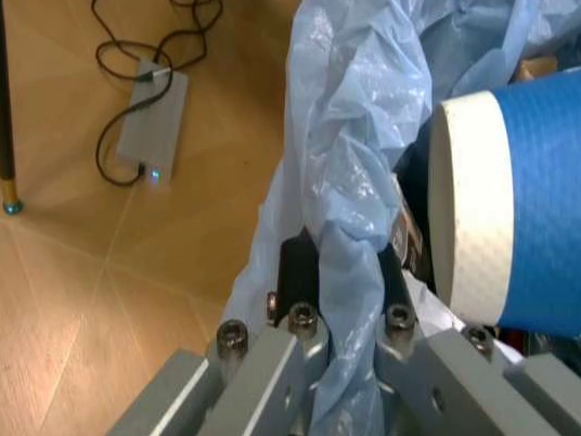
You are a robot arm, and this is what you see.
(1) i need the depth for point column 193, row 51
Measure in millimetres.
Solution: 1154 mm
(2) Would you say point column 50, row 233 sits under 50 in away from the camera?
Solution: yes
